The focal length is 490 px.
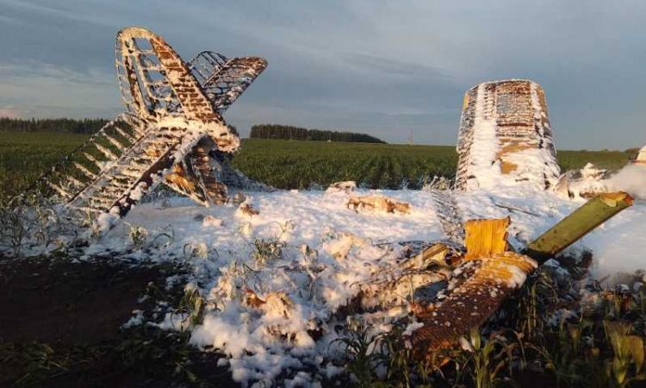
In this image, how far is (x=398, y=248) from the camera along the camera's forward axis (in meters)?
4.84

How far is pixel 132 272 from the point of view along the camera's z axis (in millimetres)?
4965

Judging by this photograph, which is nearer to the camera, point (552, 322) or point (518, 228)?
point (552, 322)

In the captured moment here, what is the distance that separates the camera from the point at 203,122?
292 inches

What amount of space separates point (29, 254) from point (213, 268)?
7.13 feet

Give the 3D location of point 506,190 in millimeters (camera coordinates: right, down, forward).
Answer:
(2853, -60, 7637)

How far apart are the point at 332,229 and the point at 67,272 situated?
293 centimetres

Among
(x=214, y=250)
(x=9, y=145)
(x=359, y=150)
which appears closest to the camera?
(x=214, y=250)

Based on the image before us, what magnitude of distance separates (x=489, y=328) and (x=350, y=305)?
107 centimetres

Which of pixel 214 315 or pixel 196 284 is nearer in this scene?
pixel 214 315

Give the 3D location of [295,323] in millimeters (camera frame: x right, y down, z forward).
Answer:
(-202, 934, 3529)

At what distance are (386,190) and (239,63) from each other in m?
3.45

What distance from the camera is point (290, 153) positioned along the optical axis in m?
30.2

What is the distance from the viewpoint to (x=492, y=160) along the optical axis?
8828 millimetres

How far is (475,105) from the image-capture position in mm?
10805

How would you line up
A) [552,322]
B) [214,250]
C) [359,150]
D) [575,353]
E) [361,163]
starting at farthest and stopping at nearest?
[359,150] > [361,163] > [214,250] > [552,322] > [575,353]

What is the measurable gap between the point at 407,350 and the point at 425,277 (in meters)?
1.15

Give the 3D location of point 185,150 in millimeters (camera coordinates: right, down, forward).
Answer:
(-1997, -632, 7121)

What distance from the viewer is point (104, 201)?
6551 millimetres

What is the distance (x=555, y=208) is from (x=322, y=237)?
3.34 meters

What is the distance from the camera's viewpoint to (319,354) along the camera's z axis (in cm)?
331

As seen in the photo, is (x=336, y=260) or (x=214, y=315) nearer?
(x=214, y=315)

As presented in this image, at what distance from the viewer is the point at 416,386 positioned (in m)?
2.78
